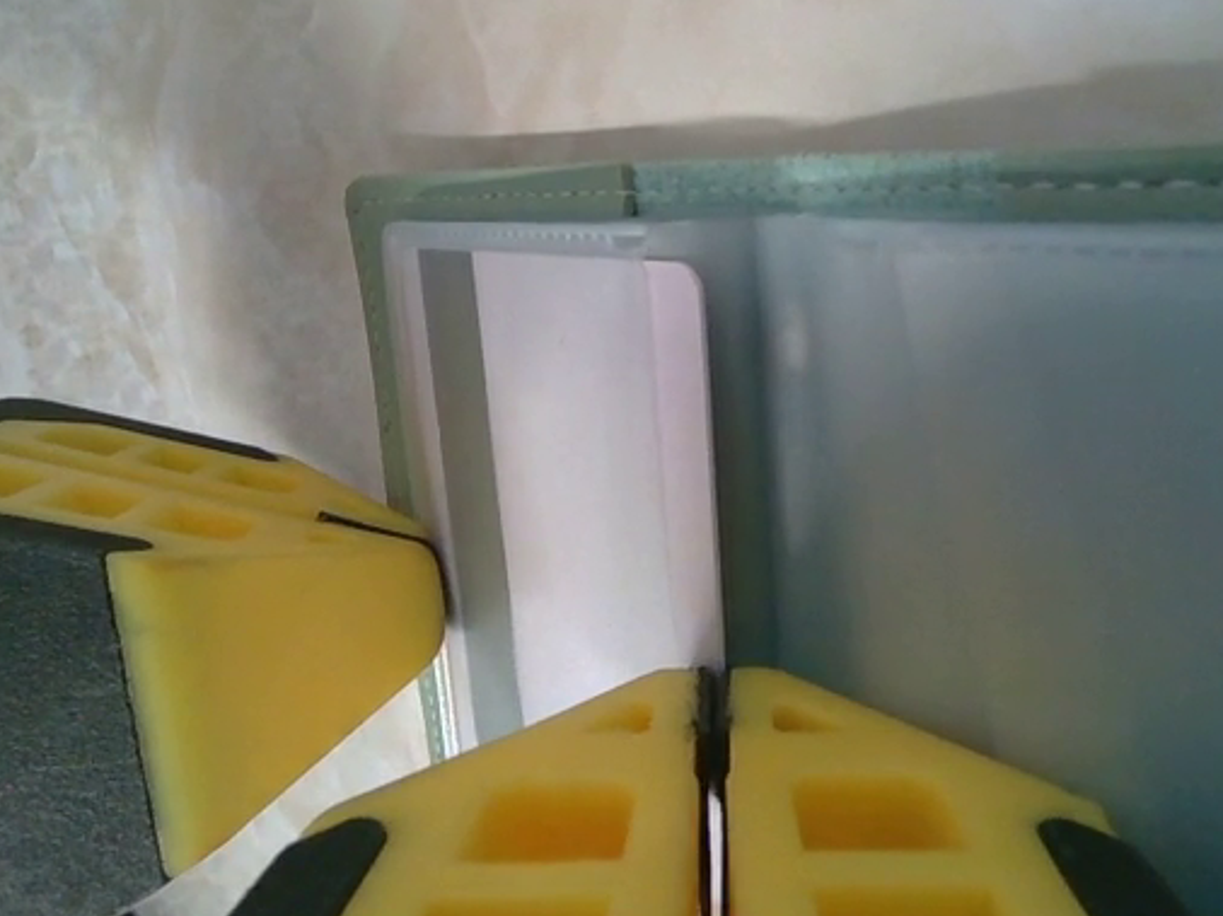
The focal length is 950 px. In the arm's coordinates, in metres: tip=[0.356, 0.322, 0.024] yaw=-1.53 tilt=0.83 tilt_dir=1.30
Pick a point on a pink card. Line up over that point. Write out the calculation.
Pink card: pixel (590, 470)
Spot straight below the gripper: (770, 687)
Offset right in the image ≈ -0.027 m
Offset up in the image ≈ 0.017 m
Image right, in the arm's axes = (cos(yaw), sin(yaw)) = (cos(-1.53), sin(-1.53)) = (0.041, -0.999)
Image up, in the arm's axes = (-sin(yaw), cos(yaw)) = (0.999, 0.041)
Move = offset right × image right + offset up × image up = -0.027 × (0.041, -0.999) + 0.017 × (0.999, 0.041) = (0.016, 0.028) m
Goal = tip + move = (0.356, 0.322) + (0.016, 0.028) = (0.372, 0.350) m
Length of the move = √(0.016² + 0.028²) = 0.032 m
Lined up to begin with (within 0.02 m)? 0.032 ≥ 0.02, so no
